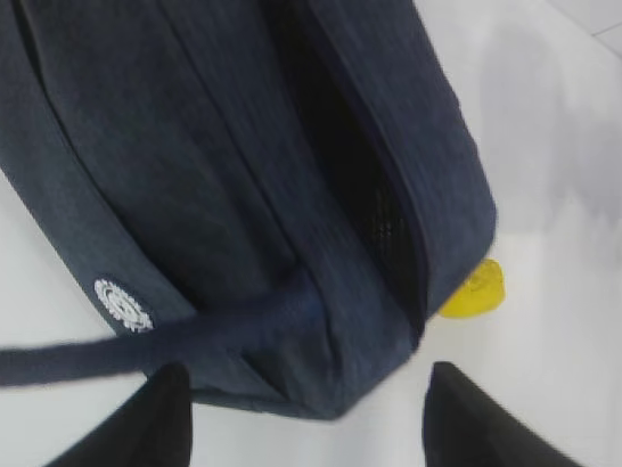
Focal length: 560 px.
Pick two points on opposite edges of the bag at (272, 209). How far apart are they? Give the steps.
Real size ≈ 20.0 cm
Endpoints: (30, 209), (493, 209)
Size in the image = 493 - 30 = 463 px
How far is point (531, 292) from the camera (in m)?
0.496
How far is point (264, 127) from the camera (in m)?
0.148
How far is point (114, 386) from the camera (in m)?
0.309
